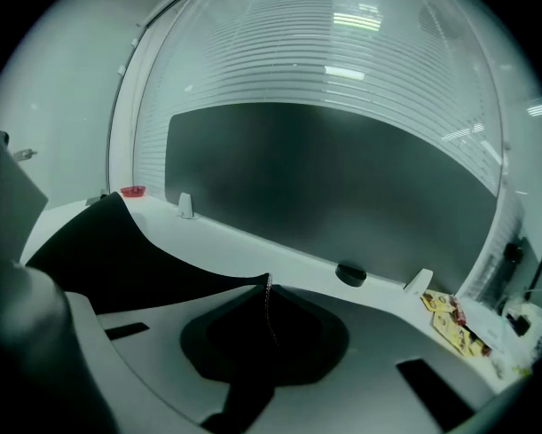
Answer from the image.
Of the point at (352, 296) and the point at (365, 264), which has the smaller depth?
Options: the point at (365, 264) | the point at (352, 296)
=> the point at (352, 296)
please estimate depth for the point at (189, 141)
Options: 119 millimetres | 252 millimetres
=> 252 millimetres
What is the distance between the camera and the point at (264, 151)?
Options: 380 millimetres | 693 millimetres | 114 millimetres | 208 millimetres
=> 208 millimetres
